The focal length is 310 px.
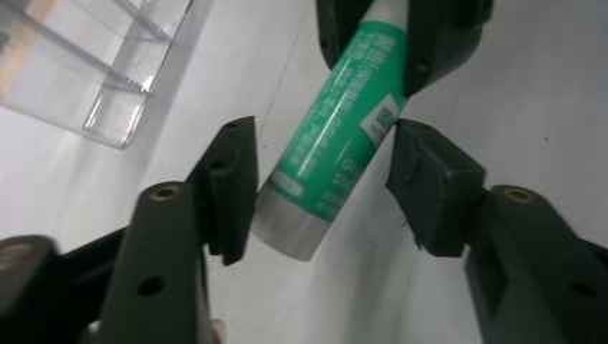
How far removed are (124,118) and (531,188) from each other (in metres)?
0.24

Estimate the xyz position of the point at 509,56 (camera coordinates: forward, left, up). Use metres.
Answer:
(0.133, -0.089, 0.050)

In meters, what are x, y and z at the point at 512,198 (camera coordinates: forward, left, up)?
(0.059, -0.040, -0.005)

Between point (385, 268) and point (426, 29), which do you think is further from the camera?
point (385, 268)

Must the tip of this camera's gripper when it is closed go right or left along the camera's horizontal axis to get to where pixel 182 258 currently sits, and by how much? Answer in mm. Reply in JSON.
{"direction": "left", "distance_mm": 23}

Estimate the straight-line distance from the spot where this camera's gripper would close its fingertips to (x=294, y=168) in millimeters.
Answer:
27

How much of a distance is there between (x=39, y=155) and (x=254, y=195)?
0.26 meters

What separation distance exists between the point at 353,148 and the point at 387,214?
6.2cm

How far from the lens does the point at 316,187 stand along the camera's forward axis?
8.0 centimetres

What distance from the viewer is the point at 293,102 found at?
0.551 feet

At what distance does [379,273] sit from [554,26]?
0.13 meters

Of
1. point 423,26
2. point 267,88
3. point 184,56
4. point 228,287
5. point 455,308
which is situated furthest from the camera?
point 184,56

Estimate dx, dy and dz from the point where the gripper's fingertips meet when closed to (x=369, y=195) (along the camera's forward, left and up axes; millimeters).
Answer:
(30, -24, -15)

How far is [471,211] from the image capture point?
0.06m

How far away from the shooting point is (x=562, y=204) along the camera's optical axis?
11.1 centimetres

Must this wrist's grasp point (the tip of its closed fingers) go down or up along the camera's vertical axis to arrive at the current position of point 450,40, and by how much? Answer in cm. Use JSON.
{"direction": "up", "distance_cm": 2.6}

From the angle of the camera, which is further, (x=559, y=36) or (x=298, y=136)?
(x=559, y=36)

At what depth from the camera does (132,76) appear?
8.86 inches

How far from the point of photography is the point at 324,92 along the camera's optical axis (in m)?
0.08

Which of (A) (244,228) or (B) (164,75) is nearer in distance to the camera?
(A) (244,228)

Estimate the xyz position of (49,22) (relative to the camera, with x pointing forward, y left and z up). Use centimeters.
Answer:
(30.2, 24.9, 14.7)

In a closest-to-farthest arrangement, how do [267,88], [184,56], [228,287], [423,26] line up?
[423,26]
[228,287]
[267,88]
[184,56]

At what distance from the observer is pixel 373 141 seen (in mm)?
83

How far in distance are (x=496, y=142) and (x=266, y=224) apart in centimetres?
10.2

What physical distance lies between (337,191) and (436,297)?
0.225ft

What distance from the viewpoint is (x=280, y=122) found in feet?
0.55

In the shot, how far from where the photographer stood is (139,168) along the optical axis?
20.0 cm
